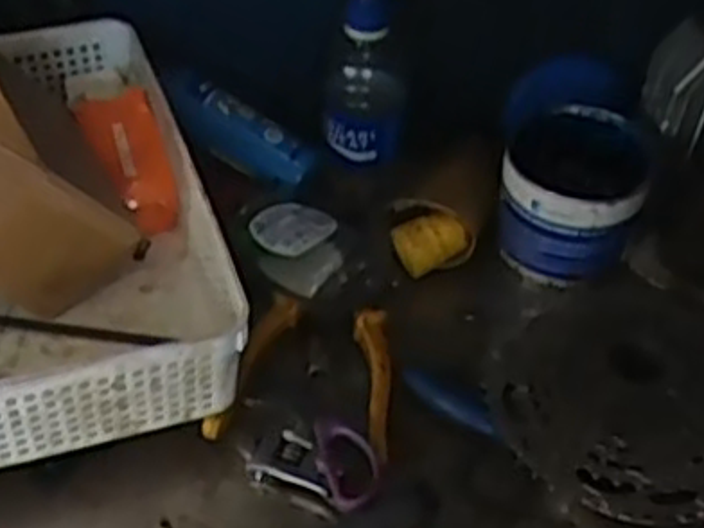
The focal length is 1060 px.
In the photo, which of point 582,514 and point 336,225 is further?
point 336,225

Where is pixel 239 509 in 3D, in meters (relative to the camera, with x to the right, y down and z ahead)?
(-0.069, 0.150, 0.652)

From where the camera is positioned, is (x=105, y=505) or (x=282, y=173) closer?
(x=105, y=505)

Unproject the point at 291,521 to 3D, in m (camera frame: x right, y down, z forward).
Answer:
(-0.037, 0.156, 0.642)

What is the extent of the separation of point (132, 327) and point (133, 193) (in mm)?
106

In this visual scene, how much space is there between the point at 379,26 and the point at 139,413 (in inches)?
12.63

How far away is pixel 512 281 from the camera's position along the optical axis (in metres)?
0.768

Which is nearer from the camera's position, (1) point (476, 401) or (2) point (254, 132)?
(1) point (476, 401)

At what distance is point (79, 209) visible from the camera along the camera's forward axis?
2.089 ft

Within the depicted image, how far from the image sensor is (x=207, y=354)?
0.599 meters

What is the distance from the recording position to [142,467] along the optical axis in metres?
0.655

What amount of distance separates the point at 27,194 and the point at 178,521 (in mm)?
213

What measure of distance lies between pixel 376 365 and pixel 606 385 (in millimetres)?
151

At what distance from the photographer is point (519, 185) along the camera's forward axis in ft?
2.369

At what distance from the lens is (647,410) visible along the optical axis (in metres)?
0.630

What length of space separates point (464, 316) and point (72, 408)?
0.293 meters

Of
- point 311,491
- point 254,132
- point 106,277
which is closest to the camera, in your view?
point 311,491

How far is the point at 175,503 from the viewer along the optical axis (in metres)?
0.642

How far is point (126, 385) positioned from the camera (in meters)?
0.594

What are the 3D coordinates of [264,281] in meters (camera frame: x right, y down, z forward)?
(-0.061, 0.012, 0.741)

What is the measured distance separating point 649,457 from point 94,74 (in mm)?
496

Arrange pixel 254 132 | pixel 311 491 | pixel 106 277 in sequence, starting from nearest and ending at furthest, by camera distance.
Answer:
pixel 311 491 → pixel 106 277 → pixel 254 132

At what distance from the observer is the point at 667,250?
759mm
